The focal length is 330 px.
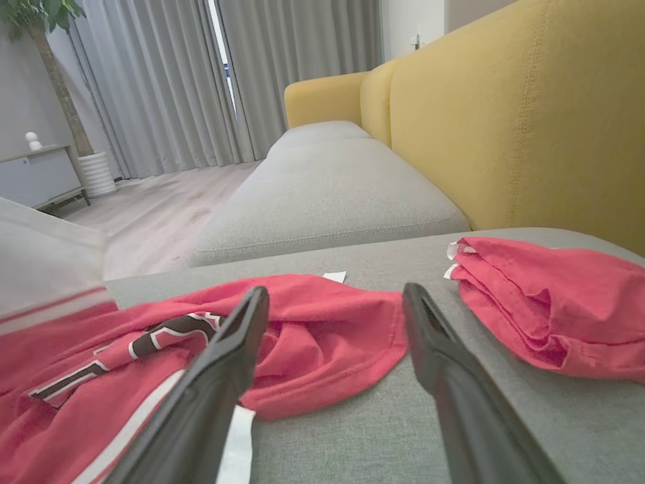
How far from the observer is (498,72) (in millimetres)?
539

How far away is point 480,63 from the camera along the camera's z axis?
594 millimetres

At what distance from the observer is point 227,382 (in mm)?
76

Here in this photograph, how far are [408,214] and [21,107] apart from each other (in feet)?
11.13

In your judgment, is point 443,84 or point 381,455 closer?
point 381,455

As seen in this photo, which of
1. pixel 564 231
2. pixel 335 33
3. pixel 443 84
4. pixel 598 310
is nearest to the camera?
pixel 598 310

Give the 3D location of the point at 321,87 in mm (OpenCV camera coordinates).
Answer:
(-7, -1178, 2621)

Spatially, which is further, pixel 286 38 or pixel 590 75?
pixel 286 38

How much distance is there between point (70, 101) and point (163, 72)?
2.959ft

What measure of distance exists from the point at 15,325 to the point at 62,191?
9.481ft

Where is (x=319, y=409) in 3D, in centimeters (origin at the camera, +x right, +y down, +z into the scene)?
(-0.2, 10.8, 20.7)

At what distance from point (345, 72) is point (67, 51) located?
2662 millimetres

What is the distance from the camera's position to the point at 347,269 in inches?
14.84

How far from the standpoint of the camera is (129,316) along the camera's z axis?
26.6cm

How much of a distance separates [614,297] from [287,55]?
3.68 metres

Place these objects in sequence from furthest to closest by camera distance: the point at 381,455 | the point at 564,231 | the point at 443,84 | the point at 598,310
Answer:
the point at 443,84
the point at 564,231
the point at 598,310
the point at 381,455

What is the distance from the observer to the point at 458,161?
70.9cm

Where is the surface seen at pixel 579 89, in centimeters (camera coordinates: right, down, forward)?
(36.7, -21.8, 47.0)

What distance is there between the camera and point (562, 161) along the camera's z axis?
508 millimetres

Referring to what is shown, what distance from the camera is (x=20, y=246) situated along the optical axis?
0.849 feet

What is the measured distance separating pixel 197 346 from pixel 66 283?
0.469 feet

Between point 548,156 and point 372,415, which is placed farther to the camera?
point 548,156

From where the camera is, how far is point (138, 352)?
214 millimetres
